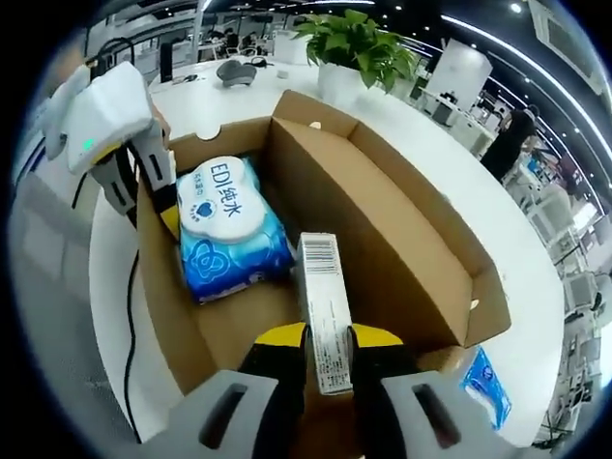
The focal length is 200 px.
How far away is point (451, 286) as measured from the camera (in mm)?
142

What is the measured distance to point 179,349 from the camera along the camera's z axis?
0.088 meters

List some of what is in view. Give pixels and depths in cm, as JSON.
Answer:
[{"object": "box", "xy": [404, 230], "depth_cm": 16.2}, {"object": "wipes pack", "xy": [230, 240], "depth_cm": 14.5}]

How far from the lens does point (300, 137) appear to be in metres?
0.193

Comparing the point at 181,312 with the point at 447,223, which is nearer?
the point at 181,312

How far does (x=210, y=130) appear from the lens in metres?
0.334

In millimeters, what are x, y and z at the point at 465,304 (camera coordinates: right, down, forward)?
(142, 68, 133)

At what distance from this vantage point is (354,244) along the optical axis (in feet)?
0.516

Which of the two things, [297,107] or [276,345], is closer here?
[276,345]

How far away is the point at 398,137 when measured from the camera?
1.532 ft

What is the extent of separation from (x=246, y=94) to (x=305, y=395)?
2.169 ft

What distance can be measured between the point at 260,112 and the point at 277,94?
0.168 m

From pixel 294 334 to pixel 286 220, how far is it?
0.150m

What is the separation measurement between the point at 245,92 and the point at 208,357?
63.7 centimetres

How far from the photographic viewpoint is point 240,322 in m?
0.162

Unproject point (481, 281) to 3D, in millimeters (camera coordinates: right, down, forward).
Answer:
(202, 60, 165)

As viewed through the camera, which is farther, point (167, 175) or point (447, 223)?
point (447, 223)

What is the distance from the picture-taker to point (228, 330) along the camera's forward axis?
0.510 feet
